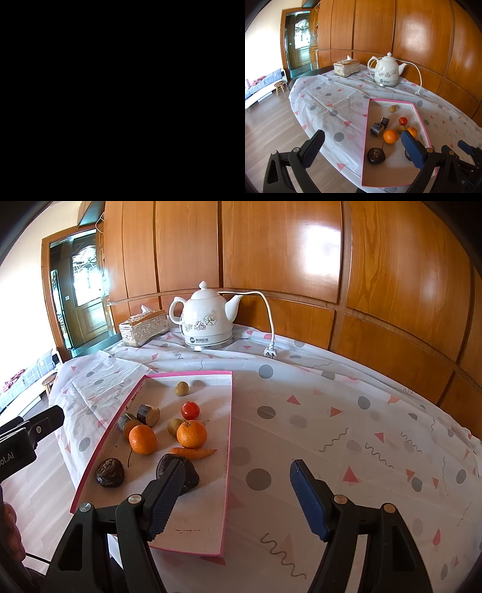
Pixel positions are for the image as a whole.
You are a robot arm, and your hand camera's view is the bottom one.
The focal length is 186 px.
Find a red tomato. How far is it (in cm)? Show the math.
Position in the image: (189, 410)
Edges: (180, 410), (200, 410)
Apparent size = 200 - 180 = 20 px
True size ≈ 3.1 cm
Depth = focal length * true size / apparent size = 186 * 3.1 / 20 = 28.8 cm
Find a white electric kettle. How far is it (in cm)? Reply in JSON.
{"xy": [208, 321], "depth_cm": 45.0}
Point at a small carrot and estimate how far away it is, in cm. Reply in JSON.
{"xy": [193, 453], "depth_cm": 22.6}
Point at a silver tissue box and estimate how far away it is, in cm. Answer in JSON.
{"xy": [143, 327], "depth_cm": 56.3}
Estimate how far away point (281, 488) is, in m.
0.206
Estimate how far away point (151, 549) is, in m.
0.142
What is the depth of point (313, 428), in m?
0.282
